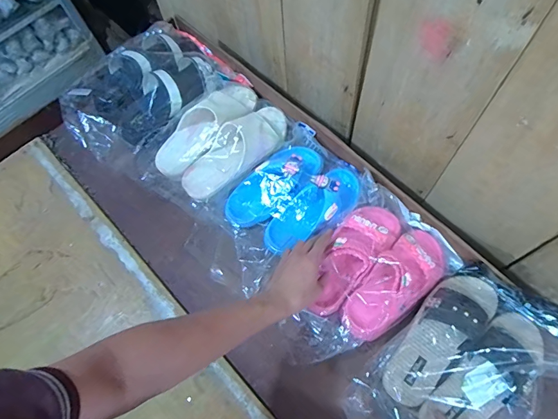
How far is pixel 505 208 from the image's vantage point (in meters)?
0.65

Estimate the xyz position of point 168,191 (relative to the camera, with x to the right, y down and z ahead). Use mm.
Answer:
(-193, -31, 678)

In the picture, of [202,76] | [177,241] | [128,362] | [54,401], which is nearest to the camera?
[54,401]

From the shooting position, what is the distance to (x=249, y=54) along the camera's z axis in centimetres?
95.9

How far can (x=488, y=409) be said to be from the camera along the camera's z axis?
1.888ft

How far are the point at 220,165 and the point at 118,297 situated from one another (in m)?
0.30

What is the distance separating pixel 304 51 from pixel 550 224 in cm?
52.7

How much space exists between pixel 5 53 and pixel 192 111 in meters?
1.27

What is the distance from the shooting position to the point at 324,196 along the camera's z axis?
27.26 inches

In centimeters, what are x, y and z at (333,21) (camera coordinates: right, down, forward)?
(9.1, -31.6, 65.5)

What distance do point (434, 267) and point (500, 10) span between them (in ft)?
1.25

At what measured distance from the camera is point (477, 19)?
1.535ft

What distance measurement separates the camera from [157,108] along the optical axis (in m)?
0.77

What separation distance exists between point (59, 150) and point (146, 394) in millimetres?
658

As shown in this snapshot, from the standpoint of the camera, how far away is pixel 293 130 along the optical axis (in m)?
0.78

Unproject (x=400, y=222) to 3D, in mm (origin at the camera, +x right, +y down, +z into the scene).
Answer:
(212, 22, 677)

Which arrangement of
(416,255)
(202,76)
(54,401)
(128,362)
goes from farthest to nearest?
(202,76) > (416,255) > (128,362) > (54,401)

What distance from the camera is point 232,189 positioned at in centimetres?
74.1

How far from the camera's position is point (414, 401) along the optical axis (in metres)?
0.59

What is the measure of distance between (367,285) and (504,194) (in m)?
0.27

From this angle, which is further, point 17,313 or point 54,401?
point 17,313

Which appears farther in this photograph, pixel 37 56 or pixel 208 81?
pixel 37 56
